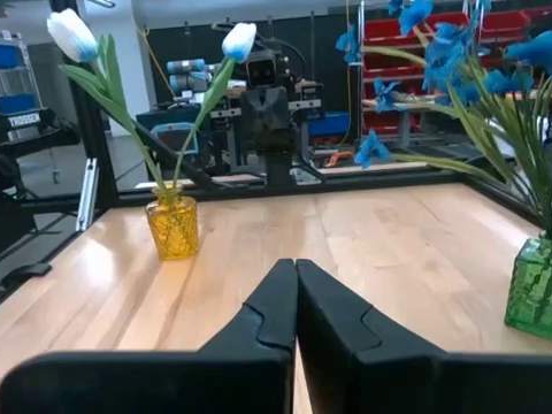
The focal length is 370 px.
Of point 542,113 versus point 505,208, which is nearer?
point 542,113

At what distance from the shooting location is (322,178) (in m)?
0.767

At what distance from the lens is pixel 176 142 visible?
106.52 inches

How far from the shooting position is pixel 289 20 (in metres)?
4.484

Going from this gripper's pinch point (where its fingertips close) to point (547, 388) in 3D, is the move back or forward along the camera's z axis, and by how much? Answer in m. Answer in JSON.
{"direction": "back", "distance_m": 0.073}

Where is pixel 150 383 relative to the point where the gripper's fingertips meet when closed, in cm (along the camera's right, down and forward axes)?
(-1.8, -0.2, -7.5)

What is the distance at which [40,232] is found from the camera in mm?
3006

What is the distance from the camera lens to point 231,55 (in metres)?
0.450

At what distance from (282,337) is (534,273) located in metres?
0.350

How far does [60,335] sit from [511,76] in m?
0.472

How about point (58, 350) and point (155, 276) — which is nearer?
point (58, 350)

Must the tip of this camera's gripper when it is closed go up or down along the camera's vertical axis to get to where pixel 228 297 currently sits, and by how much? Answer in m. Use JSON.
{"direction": "down", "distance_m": 0.086}

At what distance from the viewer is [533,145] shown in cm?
29.4

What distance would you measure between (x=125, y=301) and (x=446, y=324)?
34.9 centimetres

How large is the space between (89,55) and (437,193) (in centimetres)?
61.6

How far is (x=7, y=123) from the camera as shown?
691 mm

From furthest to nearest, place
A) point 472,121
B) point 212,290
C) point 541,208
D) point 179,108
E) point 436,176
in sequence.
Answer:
point 179,108
point 436,176
point 212,290
point 541,208
point 472,121

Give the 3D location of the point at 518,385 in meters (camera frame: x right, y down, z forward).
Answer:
(0.023, 0.017, 0.036)

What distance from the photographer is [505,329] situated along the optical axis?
1.154 ft

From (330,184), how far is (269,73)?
0.892ft

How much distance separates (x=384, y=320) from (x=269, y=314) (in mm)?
21

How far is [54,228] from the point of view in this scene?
10.168 feet

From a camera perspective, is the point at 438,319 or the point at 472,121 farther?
the point at 438,319

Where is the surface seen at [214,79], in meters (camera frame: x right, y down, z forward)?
(-0.078, -0.159, 0.463)

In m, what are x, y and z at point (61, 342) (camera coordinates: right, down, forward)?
(-0.220, 0.138, 0.370)

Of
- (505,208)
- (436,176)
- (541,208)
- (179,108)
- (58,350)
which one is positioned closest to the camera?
(541,208)

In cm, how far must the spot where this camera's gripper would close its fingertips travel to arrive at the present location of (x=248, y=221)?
54.0
